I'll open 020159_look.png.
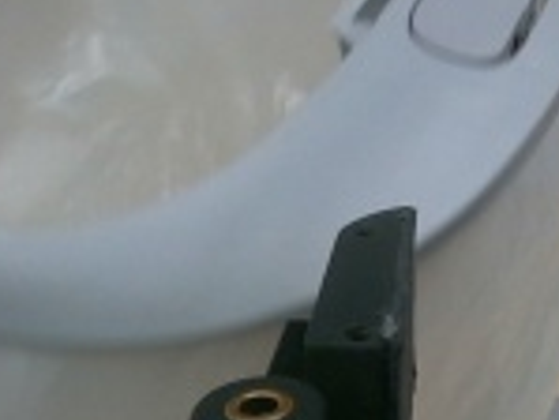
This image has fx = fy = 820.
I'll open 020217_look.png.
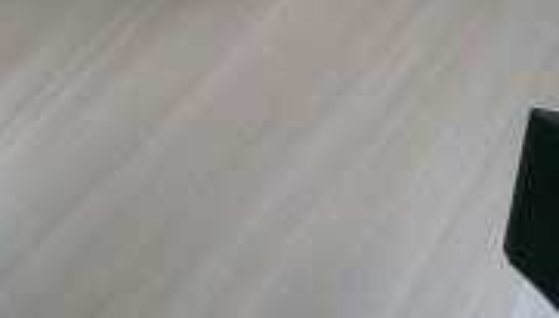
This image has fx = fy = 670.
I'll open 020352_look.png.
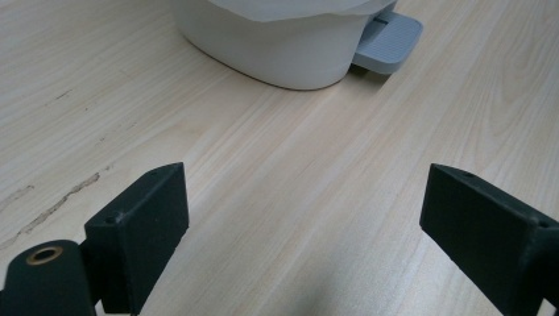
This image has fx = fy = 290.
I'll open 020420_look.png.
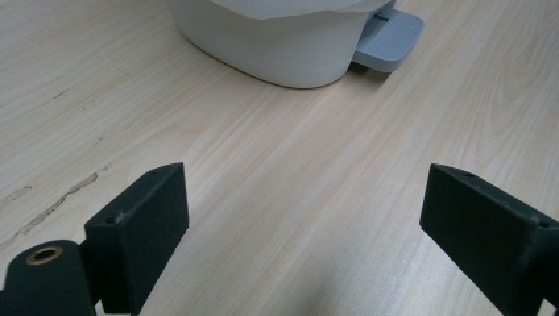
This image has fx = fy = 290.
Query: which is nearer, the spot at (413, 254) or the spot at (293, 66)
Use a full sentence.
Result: Between the spot at (293, 66) and the spot at (413, 254), the nearer to the camera turns out to be the spot at (413, 254).
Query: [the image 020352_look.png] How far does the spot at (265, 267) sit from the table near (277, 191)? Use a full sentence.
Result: The direct distance between the table near (277, 191) and the spot at (265, 267) works out to 4.6 cm.
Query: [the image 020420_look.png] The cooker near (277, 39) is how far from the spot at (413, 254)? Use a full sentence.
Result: The real-world distance between the spot at (413, 254) and the cooker near (277, 39) is approximately 15.4 cm.
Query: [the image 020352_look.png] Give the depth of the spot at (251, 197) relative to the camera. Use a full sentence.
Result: The spot at (251, 197) appears at a camera distance of 17.6 cm.
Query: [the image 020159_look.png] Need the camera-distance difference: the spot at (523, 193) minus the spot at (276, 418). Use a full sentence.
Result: Measured from the camera, the spot at (523, 193) sits behind the spot at (276, 418) by 7.5 cm.
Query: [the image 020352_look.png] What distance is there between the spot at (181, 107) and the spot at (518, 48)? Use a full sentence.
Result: Going straight from the spot at (181, 107) to the spot at (518, 48) covers 31.4 cm.
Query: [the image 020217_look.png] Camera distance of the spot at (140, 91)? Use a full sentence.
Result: From the lens, the spot at (140, 91) is about 19.8 cm away.
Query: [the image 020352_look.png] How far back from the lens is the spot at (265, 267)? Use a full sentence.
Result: The estimated depth of the spot at (265, 267) from the camera is 15.4 cm.
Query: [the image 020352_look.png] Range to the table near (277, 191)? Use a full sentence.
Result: The camera sees the table near (277, 191) at a depth of 17.9 cm.
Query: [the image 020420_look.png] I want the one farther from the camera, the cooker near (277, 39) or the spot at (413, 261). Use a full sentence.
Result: For the cooker near (277, 39) versus the spot at (413, 261), the deeper object is the cooker near (277, 39).
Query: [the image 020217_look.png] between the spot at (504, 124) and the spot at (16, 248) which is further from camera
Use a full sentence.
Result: Comparing how far the spot at (504, 124) and the spot at (16, 248) are from the camera, the farther is the spot at (504, 124).
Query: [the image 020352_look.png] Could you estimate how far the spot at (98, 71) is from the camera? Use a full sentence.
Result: The spot at (98, 71) appears at a camera distance of 22.7 cm.
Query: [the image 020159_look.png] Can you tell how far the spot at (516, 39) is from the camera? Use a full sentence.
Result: The z-distance from the camera to the spot at (516, 39) is 14.8 cm.
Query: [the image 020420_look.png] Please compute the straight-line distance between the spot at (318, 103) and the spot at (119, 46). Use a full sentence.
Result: In the real scene, the spot at (318, 103) and the spot at (119, 46) are separated by 17.6 cm, point to point.
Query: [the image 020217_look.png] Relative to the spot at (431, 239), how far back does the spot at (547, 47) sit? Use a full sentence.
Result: The front-to-back separation from the spot at (431, 239) back to the spot at (547, 47) is 4.3 cm.
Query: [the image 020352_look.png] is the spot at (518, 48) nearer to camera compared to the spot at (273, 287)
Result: No
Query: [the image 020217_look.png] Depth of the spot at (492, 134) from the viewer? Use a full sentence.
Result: Seen from the camera, the spot at (492, 134) lies at a depth of 21.4 cm.
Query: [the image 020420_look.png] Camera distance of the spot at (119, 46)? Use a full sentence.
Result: The range from the camera to the spot at (119, 46) is 24.2 cm.
